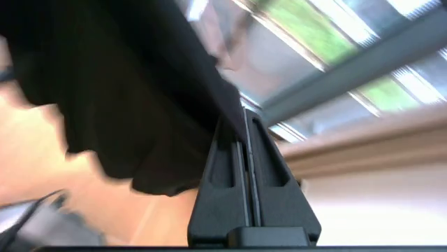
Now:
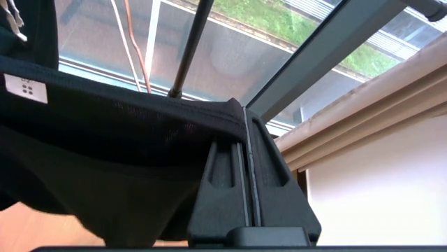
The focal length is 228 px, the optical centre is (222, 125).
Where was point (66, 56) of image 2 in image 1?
hidden
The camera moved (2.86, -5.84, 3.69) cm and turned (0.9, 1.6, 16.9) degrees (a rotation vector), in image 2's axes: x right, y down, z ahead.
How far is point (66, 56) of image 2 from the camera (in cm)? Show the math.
Same point in image 1: hidden, so can't triangulate
Estimated depth: about 104.4 cm
